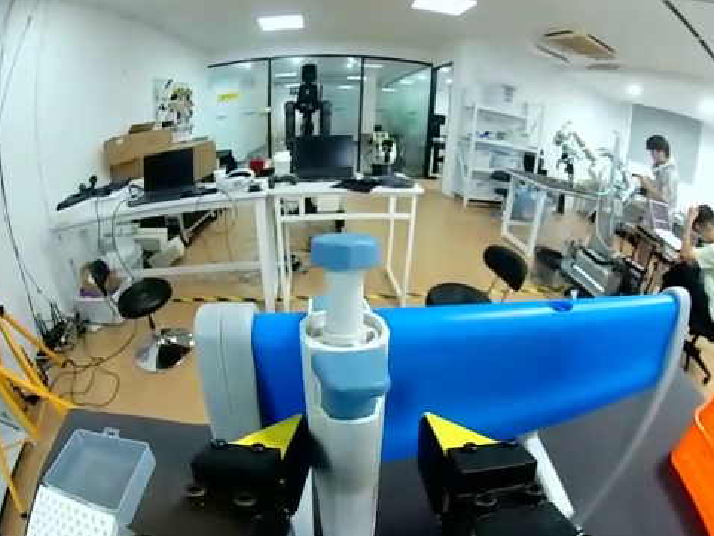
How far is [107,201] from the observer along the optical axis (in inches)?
53.20

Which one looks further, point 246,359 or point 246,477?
point 246,359

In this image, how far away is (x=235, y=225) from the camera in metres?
3.265

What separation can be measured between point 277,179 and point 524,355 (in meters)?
1.651

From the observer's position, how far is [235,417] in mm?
99

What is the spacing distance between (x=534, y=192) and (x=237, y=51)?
5.204 meters

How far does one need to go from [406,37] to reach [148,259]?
16.127 ft

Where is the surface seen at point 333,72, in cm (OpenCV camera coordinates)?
(-40.6, -341.1, 471.5)

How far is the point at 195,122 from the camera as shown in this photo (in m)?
4.181

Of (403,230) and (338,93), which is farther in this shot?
(338,93)

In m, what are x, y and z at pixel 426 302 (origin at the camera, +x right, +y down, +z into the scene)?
(0.302, 0.150, 1.351)

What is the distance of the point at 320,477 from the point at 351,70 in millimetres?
5821

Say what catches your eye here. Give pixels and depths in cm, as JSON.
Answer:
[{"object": "pipette", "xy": [347, 450], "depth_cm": 8.3}]

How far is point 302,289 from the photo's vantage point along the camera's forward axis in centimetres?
210.9

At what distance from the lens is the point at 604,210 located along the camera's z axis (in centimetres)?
204.4

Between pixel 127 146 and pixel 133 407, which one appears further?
pixel 127 146

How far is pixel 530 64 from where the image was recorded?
354.8 centimetres

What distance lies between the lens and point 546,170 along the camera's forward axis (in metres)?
4.291
